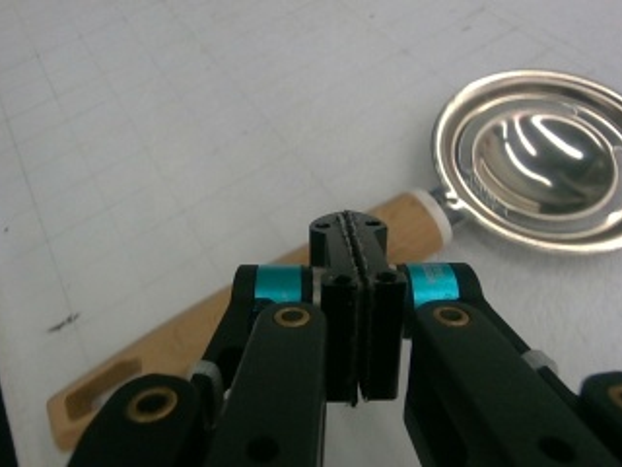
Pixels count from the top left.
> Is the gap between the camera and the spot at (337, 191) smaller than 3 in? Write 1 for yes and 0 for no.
0
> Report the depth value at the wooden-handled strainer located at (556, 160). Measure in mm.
151
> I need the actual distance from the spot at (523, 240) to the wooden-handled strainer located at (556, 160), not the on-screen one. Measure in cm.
4.1
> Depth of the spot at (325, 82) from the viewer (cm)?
18.2
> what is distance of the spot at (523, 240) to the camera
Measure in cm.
13.0
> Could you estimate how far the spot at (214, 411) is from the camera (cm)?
6.4
